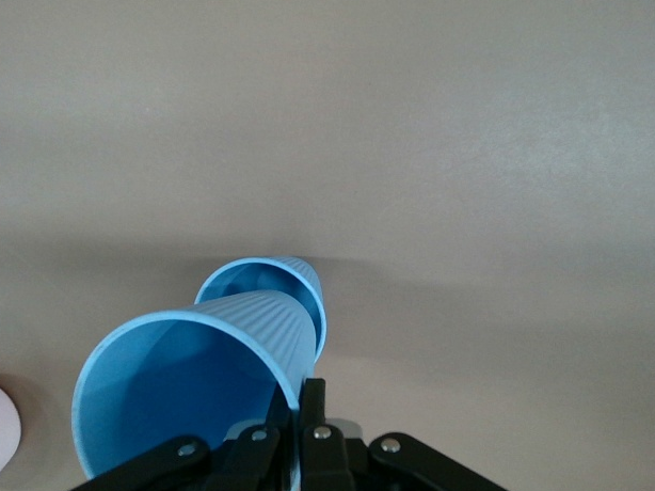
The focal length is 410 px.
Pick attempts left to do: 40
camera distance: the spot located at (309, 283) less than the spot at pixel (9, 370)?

yes

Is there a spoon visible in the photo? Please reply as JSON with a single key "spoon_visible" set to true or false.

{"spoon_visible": false}

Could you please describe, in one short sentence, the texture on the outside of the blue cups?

The outside of the blue cups has fine ridges running along their length.

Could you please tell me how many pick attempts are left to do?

40 pick attempts

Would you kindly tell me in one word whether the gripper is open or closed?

Closed

